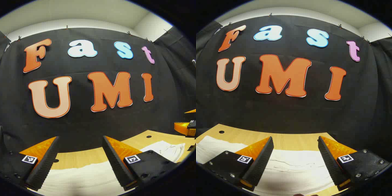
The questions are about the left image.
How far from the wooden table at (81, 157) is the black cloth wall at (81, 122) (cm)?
35.1 cm
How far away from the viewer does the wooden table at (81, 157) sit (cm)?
53.9 cm
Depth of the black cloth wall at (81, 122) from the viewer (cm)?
62.5 cm
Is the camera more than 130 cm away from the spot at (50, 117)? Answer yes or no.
no
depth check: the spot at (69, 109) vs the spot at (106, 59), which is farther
the spot at (106, 59)
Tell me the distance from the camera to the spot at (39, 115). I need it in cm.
53.7 cm
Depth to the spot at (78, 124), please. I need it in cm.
61.9 cm
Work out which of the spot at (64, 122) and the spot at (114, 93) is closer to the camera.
the spot at (64, 122)
